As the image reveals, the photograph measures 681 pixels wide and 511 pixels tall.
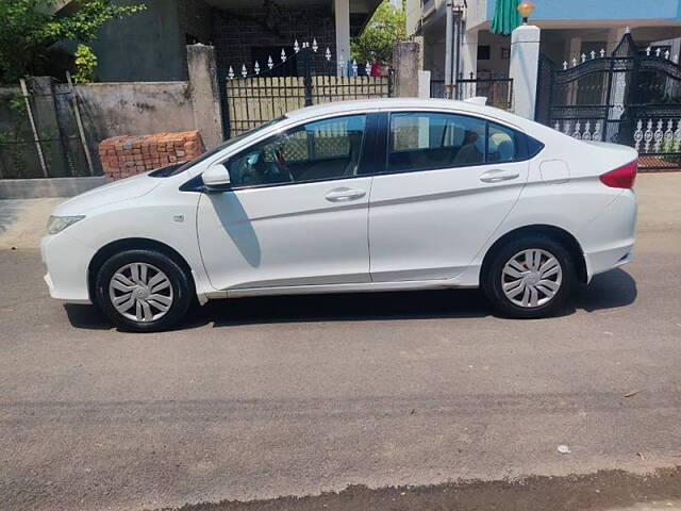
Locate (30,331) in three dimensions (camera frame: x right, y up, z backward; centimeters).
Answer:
(-256, -63, -483)

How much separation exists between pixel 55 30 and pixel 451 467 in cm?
1013

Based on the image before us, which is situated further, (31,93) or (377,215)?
(31,93)

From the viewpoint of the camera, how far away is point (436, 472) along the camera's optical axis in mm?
2947

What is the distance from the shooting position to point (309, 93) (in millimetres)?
9875

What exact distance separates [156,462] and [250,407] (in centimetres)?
67

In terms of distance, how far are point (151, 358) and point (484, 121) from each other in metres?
3.11

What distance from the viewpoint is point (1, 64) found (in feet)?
33.0

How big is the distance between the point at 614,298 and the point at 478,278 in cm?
145

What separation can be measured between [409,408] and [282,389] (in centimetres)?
83

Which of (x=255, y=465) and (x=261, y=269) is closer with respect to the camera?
(x=255, y=465)

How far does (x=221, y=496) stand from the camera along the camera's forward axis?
282 centimetres

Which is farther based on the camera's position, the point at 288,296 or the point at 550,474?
the point at 288,296

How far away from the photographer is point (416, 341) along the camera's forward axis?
441 cm

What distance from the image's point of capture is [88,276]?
4566 mm

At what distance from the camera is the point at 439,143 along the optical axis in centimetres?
471

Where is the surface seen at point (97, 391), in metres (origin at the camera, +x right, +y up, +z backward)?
(-1.58, -0.88, -3.81)

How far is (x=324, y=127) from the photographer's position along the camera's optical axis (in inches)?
183

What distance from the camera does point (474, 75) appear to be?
12.6m

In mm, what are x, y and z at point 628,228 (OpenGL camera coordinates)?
(2317, 218, -4715)

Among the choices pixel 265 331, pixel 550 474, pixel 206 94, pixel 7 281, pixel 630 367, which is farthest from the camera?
pixel 206 94

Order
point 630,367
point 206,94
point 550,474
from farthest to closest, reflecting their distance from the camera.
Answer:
point 206,94 → point 630,367 → point 550,474

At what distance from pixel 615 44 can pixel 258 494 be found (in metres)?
16.9
